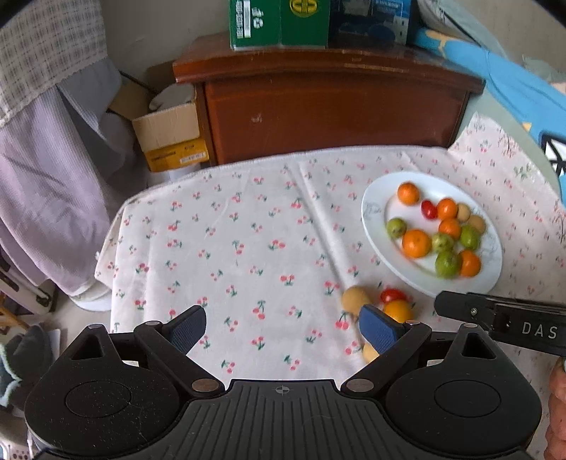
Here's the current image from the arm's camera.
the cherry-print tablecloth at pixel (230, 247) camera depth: 28.2 centimetres.
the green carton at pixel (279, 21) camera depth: 21.6 centimetres.
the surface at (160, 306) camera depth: 23.5 centimetres.
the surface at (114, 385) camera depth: 5.2 centimetres.
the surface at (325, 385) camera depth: 6.1 centimetres.
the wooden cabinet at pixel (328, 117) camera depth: 34.2 centimetres.
